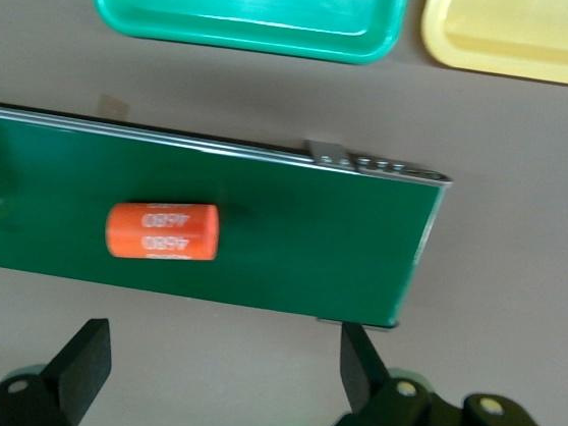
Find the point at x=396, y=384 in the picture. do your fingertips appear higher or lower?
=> higher
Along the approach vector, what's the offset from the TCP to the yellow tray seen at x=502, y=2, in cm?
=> 18.6 cm
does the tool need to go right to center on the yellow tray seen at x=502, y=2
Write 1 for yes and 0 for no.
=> 1
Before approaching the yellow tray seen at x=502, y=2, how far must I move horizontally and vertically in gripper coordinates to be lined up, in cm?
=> right 22.1 cm, then up 19.5 cm
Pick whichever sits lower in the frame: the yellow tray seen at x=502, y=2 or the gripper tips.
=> the gripper tips
